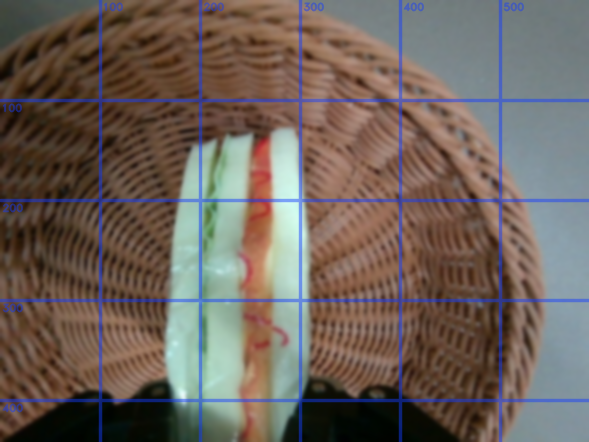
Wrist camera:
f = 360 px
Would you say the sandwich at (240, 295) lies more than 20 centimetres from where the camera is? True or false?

false

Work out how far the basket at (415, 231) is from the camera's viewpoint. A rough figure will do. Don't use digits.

nineteen centimetres

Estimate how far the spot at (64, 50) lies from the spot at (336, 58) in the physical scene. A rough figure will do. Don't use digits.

ten centimetres

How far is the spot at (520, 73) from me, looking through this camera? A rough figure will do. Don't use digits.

eighteen centimetres

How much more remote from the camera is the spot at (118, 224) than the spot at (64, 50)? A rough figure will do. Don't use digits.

six centimetres

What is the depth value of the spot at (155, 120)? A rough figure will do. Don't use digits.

eighteen centimetres

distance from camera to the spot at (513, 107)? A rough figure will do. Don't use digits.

nineteen centimetres

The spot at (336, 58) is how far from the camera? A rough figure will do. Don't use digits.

thirteen centimetres

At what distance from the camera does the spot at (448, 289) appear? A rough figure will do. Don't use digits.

eighteen centimetres

